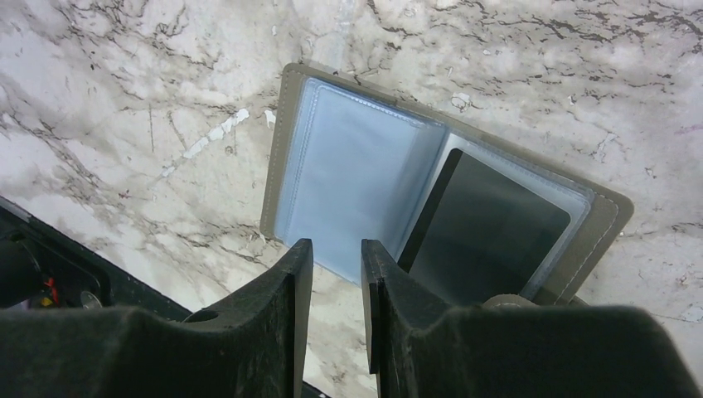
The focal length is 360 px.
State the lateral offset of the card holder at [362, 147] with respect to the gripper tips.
0.011 meters to the right
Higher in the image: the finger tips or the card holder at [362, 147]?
the card holder at [362, 147]
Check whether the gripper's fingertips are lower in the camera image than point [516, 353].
no
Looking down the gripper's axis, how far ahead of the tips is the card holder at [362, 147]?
~0.044 meters
